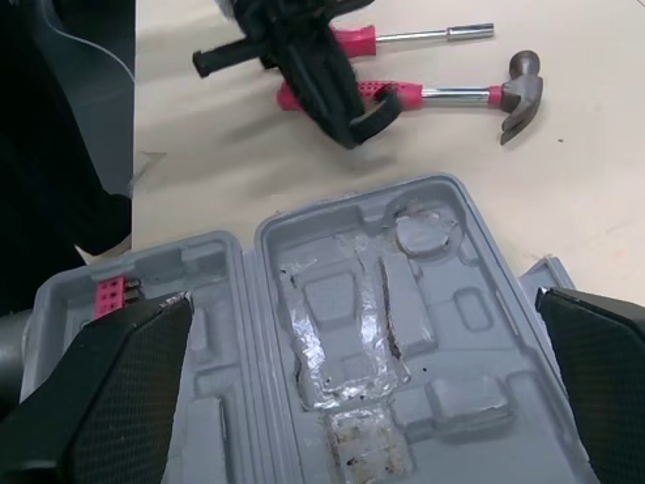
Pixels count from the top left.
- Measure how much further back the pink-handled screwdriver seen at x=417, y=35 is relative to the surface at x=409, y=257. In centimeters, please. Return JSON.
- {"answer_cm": 12.6}
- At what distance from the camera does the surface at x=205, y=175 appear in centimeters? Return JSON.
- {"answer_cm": 35.2}
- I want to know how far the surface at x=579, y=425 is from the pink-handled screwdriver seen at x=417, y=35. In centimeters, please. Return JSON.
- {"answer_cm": 36.6}
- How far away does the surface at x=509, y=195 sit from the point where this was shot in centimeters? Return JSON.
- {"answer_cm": 30.3}
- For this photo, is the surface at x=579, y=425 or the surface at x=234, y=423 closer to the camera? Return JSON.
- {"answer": "surface at x=579, y=425"}
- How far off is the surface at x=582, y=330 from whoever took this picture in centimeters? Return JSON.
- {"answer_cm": 8.5}
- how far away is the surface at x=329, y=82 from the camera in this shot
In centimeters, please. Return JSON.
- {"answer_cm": 28.4}
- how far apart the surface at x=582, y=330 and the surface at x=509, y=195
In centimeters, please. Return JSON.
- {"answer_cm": 23.1}
